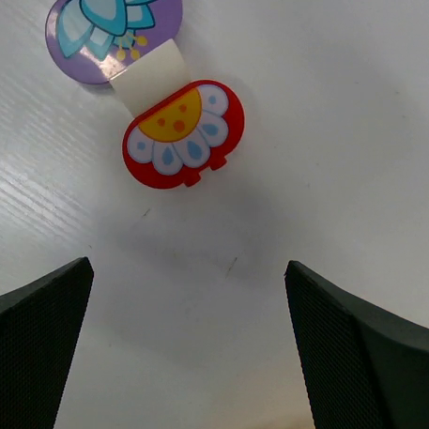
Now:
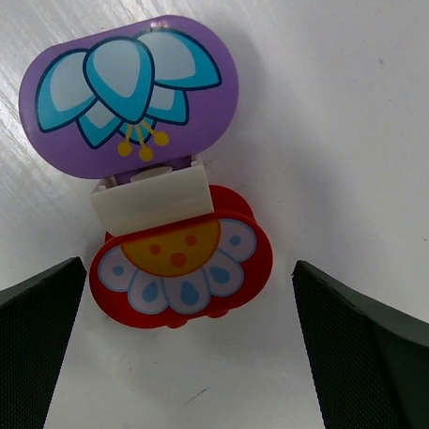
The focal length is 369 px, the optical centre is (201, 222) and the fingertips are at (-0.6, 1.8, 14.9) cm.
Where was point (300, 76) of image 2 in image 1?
out of view
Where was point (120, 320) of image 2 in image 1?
[153, 186]
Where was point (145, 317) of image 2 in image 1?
[170, 178]
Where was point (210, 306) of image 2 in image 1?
[212, 155]
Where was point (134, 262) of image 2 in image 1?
[150, 136]
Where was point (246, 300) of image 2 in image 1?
[235, 144]
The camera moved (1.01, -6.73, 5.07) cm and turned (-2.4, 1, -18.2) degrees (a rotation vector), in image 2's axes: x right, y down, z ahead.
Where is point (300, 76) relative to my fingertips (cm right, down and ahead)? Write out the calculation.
Same point in image 1: out of view, so can't triangulate
Depth: about 13.6 cm
Right of the camera = (x - centre x) * depth / focal length = (300 - 201) * 13.6 / 369 = 3.6 cm
Down from the camera = (y - centre y) * depth / focal length = (76 - 222) * 13.6 / 369 = -5.4 cm
From the fingertips = (right, down, depth) - fingertips = (3.6, -5.4, 13.6) - (-0.6, 1.8, 14.9) = (4.2, -7.2, -1.3) cm
Would closing now pinch that exact spot? no
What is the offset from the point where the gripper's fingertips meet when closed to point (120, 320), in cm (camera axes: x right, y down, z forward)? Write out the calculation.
Same point in image 1: (153, 186)
Lens distortion: small
Corrected for the turn = (153, 186) rotated by (2.4, -1, 18.2) degrees = (162, 156)
Disparity in y = 156 - 320 = -164 px
Pixels from centre = 156 - 222 = -66 px
Depth = (focal length * move down - pixels from centre * move ahead) / disparity = (369 * (-6.73) - (-66) * 5.07) / (-164) = (-2483.37 - (-334.62)) / (-164) = -2148.75 / (-164) = 13.1 cm
Right of the camera = (x - centre x) * depth / focal length = (120 - 201) * 13.1 / 369 = -2.9 cm
Down from the camera = (y - centre y) * depth / focal length = (320 - 222) * 13.1 / 369 = 3.5 cm
From the fingertips = (right, down, depth) - fingertips = (-2.9, 3.5, 13.1) - (-0.6, 1.8, 14.9) = (-2.3, 1.7, -1.8) cm
Would closing now pinch that exact spot? maybe
